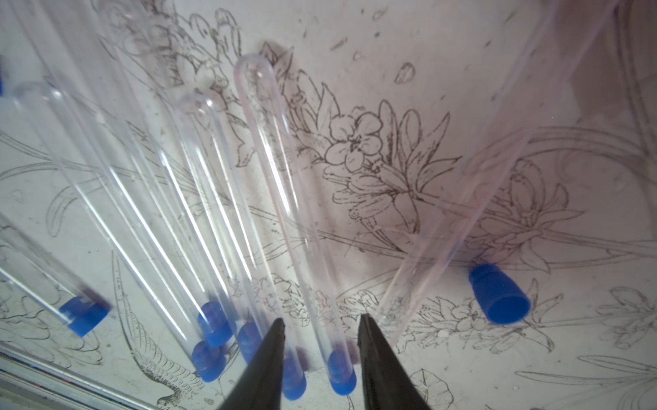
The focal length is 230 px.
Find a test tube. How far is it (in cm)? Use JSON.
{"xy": [258, 91], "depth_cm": 8.4}
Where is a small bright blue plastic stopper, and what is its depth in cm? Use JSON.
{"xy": [217, 332], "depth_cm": 12.6}
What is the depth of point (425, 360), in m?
0.132
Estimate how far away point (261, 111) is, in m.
0.087
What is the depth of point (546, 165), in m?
0.083
